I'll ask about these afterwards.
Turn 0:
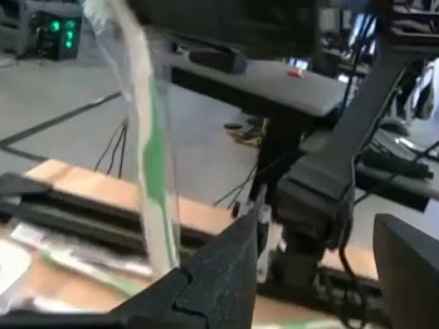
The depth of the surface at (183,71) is 932 millimeters.
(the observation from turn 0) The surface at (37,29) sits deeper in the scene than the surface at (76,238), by 3938 millimeters.
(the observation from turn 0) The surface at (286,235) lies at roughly 466 millimeters from the camera.
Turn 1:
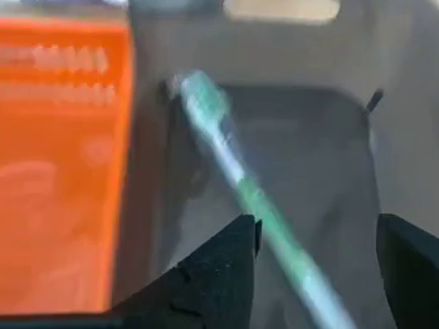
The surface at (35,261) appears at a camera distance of 209 millimeters.
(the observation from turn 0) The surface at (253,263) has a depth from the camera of 92 millimeters.
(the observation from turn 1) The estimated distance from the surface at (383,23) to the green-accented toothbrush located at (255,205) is 114 millimeters.
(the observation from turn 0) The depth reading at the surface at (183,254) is 491 millimeters.
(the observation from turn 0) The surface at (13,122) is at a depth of 2873 millimeters.
